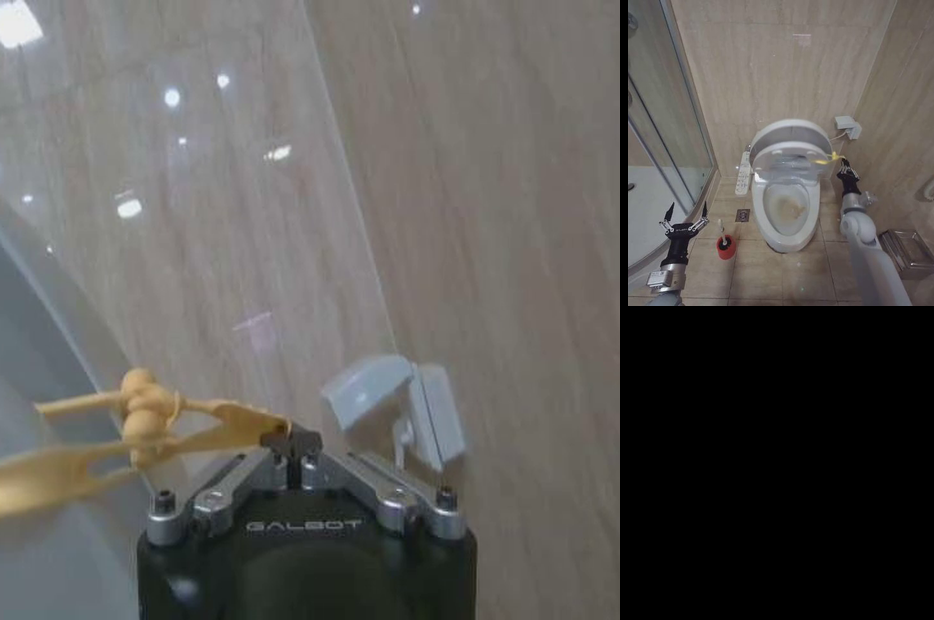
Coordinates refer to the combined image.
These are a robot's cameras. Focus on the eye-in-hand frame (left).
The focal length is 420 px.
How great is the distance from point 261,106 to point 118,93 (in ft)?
0.720

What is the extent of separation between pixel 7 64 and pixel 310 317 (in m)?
0.544

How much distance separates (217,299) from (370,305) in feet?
0.742

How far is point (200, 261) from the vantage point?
612 mm

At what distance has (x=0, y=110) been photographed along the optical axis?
592 mm

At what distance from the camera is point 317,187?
638mm

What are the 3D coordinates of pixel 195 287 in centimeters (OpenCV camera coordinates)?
(-17.0, -2.6, 60.9)

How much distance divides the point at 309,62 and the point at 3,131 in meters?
0.472

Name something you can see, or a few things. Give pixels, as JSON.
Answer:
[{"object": "strap", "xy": [146, 410]}]

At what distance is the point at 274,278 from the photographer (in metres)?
0.622

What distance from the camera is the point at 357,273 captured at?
0.631 metres

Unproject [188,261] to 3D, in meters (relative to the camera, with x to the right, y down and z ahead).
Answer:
(-0.180, -0.055, 0.610)

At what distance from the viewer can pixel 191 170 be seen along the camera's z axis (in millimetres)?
621

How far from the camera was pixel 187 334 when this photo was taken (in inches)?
23.77

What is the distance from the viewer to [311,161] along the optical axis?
0.641 metres
